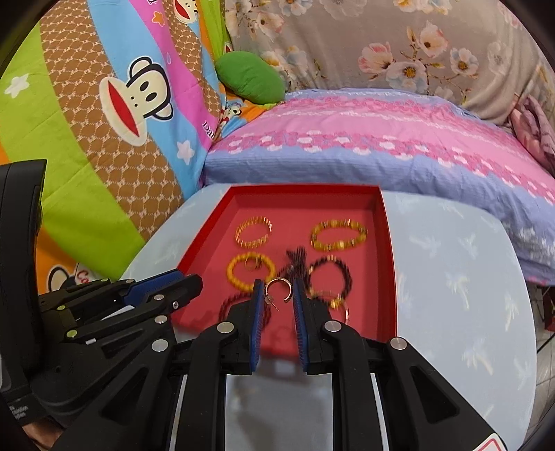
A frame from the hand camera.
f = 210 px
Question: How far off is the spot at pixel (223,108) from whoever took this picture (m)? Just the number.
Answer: 0.645

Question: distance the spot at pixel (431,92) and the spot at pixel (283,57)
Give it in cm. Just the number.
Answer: 78.4

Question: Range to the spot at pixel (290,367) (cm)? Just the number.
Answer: 18.2

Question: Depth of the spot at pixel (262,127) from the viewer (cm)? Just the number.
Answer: 61.1

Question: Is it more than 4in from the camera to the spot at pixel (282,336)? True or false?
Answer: True

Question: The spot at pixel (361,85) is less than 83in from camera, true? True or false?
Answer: True

